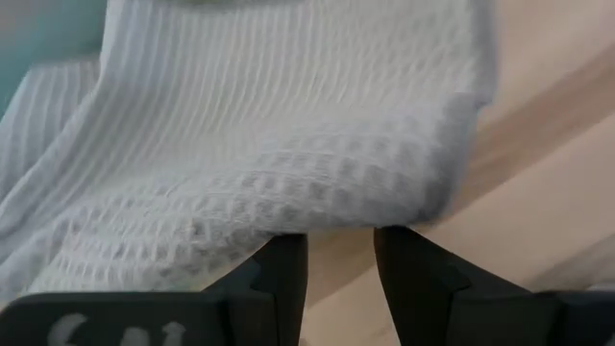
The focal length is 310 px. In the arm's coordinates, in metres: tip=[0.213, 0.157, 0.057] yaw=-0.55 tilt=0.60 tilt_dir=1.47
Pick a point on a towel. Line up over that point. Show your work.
Towel: at (259, 119)
Going straight down, the gripper lands at: (364, 232)
Gap right in the picture ~ -0.054 m
Gap up in the picture ~ 0.063 m
Picture right, in the arm's axes = (cos(yaw), sin(yaw)) = (cos(-0.55), sin(-0.55)) = (0.853, -0.523)
Picture up, in the arm's axes = (-sin(yaw), cos(yaw)) = (0.523, 0.853)
Move = gap right * picture right + gap up * picture up = -0.054 * (0.853, -0.523) + 0.063 * (0.523, 0.853) = (-0.013, 0.082) m
New position = tip + move = (0.213, 0.157) + (-0.013, 0.082) = (0.200, 0.239) m
Length of the move = sqrt((-0.013)**2 + 0.082**2) = 0.083 m
Lined up already (within 0.02 m)? 0.083 >= 0.02, so no
